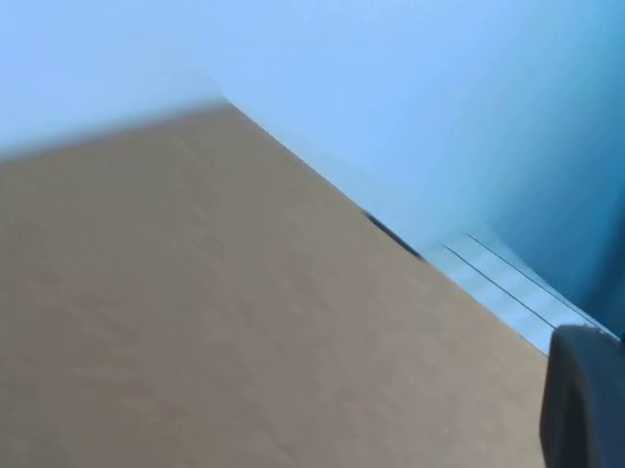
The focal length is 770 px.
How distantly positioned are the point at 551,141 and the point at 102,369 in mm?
760

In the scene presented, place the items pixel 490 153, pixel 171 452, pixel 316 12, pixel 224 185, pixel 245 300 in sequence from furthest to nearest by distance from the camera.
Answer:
pixel 490 153
pixel 316 12
pixel 224 185
pixel 245 300
pixel 171 452

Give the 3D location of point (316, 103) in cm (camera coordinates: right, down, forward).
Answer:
(0.3, -10.5, 61.9)

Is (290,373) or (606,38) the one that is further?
(606,38)

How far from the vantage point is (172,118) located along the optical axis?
50.8 cm

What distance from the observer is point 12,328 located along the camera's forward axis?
35.8cm

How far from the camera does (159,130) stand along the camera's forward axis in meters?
0.496

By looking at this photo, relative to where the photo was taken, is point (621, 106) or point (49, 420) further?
point (621, 106)

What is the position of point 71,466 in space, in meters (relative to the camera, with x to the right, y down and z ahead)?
(-0.097, 0.093, 0.314)

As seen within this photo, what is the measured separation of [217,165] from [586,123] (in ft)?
2.254

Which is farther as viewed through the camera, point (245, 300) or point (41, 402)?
point (245, 300)

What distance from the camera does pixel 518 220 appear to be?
41.10 inches

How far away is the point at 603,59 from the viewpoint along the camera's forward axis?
3.089 ft

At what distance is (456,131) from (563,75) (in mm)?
184

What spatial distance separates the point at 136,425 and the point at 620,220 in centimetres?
116.4

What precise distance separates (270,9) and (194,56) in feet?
0.213

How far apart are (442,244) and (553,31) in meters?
0.275

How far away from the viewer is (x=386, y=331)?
0.399 metres

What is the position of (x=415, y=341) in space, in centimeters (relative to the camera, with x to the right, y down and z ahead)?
(5.3, 5.5, 39.8)

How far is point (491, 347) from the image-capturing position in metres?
0.405

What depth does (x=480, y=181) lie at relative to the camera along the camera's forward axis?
0.904 m

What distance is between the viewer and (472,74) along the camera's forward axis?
0.756 m

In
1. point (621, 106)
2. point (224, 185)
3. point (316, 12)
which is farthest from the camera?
point (621, 106)
